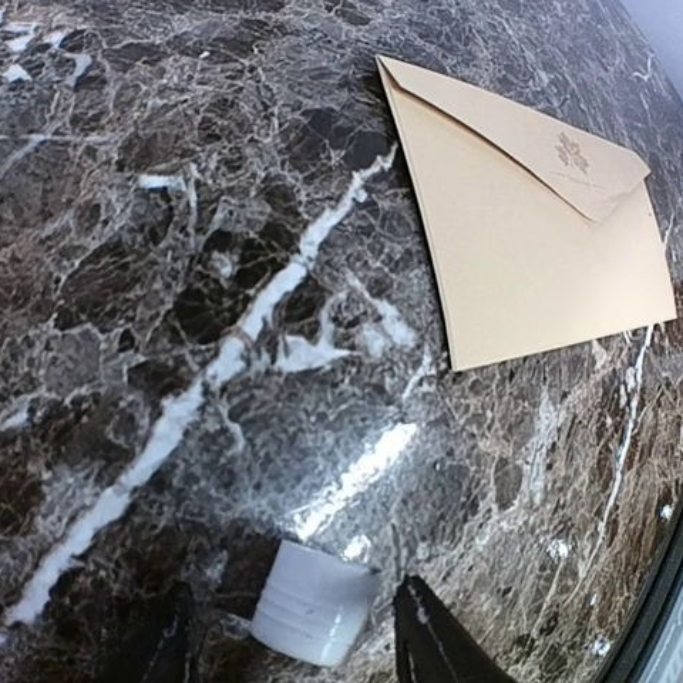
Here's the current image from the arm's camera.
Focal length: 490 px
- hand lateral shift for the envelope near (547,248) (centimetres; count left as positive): -9.8
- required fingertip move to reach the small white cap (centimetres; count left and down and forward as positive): [0.0, 0.0, -0.7]
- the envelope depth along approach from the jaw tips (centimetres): 10.8
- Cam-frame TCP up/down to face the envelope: up
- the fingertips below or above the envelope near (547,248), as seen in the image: below
